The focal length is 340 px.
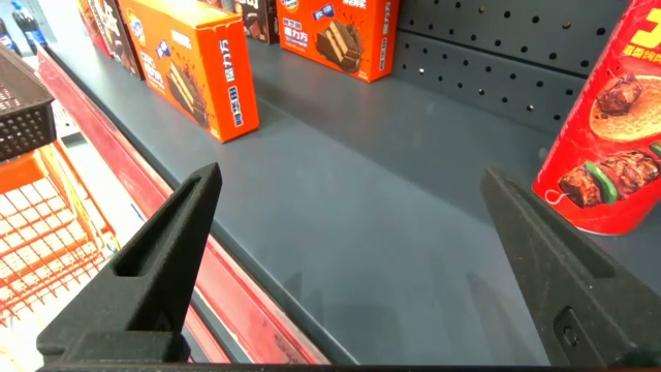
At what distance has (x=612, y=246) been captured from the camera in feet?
0.671

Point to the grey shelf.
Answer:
[392,248]

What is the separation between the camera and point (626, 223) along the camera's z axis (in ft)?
0.657

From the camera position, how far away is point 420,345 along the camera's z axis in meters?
0.159
